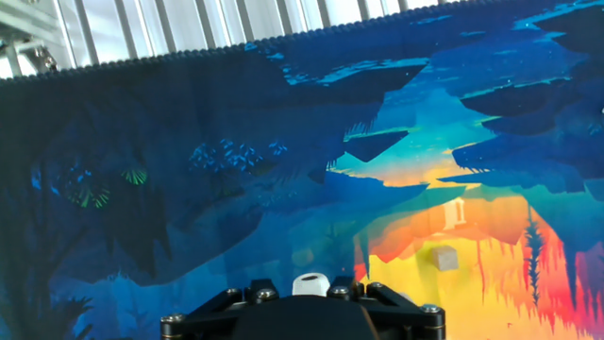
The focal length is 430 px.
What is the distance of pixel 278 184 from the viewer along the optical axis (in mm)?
462

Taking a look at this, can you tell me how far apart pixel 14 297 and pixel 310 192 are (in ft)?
1.117

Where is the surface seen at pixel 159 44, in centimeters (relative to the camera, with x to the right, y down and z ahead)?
(-15.3, -13.8, 44.8)

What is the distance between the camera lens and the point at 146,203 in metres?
0.460

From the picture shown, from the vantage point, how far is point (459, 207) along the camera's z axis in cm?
46.7

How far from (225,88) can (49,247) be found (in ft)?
0.837

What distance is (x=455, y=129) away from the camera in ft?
1.510

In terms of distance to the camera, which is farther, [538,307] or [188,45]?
[538,307]

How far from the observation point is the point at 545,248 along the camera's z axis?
47.2 centimetres

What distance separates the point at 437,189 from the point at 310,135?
150mm

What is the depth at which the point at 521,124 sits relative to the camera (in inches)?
18.13

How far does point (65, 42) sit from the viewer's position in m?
0.442

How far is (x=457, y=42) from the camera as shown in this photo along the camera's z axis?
0.453 metres

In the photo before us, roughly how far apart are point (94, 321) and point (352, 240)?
11.63 inches

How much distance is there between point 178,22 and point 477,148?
344 mm

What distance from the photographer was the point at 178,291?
18.45 inches

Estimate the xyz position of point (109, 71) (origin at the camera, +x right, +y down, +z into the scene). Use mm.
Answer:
(-204, -110, 446)

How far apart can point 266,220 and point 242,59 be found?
174 mm

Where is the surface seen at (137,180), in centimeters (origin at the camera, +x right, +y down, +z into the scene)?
(-18.0, 0.5, 45.7)
